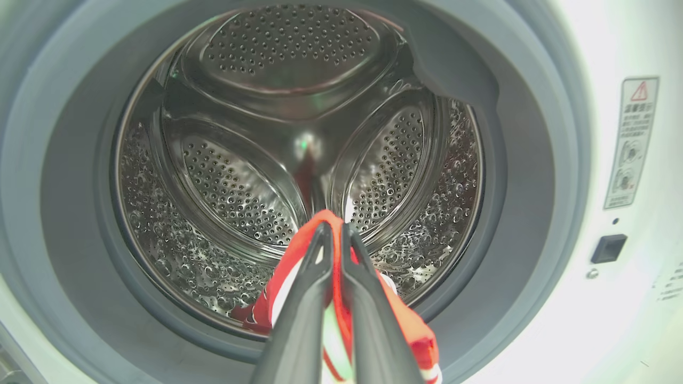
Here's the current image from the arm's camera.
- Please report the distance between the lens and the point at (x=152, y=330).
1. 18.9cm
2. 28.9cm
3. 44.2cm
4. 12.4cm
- 1
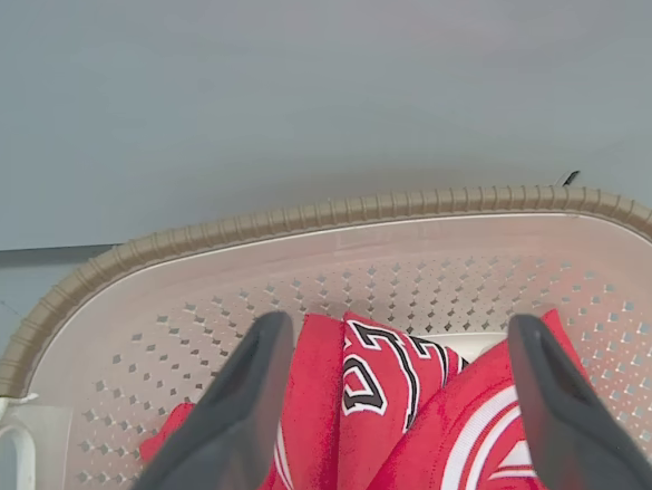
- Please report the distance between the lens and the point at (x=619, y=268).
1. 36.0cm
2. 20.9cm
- 2
